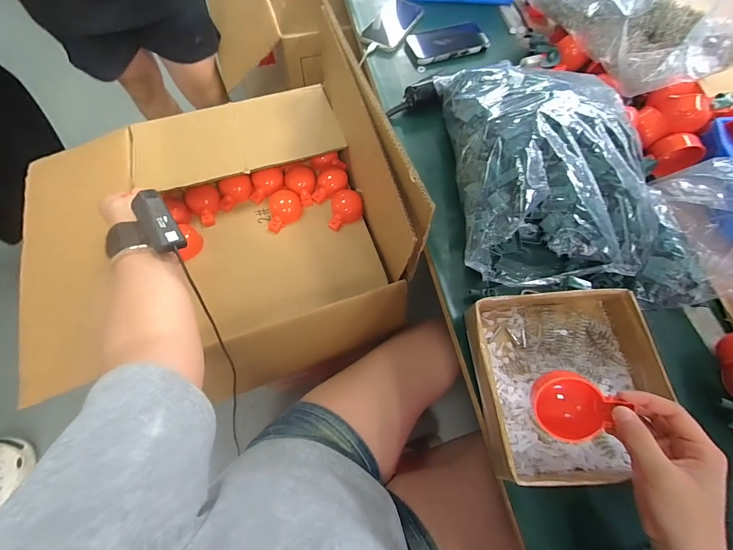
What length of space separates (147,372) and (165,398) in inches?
1.18

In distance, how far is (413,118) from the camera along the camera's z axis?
1.892ft

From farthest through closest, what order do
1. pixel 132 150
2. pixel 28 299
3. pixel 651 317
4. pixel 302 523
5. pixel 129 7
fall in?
pixel 129 7 → pixel 132 150 → pixel 28 299 → pixel 651 317 → pixel 302 523

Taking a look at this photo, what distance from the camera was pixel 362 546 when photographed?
258mm

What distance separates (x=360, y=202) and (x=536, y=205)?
1.050 feet

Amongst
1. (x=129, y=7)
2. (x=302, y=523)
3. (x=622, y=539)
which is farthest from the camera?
(x=129, y=7)

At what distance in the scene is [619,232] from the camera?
407 mm

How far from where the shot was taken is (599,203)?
1.332 feet

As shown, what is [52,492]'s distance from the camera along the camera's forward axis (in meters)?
0.153

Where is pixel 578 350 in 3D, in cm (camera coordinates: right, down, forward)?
(24.7, 8.8, 38.2)

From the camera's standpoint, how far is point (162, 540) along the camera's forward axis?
0.154 meters

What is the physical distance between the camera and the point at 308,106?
0.673m

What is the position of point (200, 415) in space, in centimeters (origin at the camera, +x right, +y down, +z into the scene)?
(-13.4, 11.3, 26.6)

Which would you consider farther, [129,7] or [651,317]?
[129,7]

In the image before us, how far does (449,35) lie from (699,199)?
495 millimetres

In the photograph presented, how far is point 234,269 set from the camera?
588mm

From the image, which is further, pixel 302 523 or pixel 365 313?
pixel 365 313

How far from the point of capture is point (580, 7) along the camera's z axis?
0.542 metres

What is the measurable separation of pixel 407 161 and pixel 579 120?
0.238 metres

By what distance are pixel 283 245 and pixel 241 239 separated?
8.0 centimetres

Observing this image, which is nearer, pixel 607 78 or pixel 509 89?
pixel 509 89

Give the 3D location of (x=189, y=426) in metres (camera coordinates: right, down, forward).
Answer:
(-0.131, 0.112, 0.243)

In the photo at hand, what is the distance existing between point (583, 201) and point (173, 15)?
944 mm
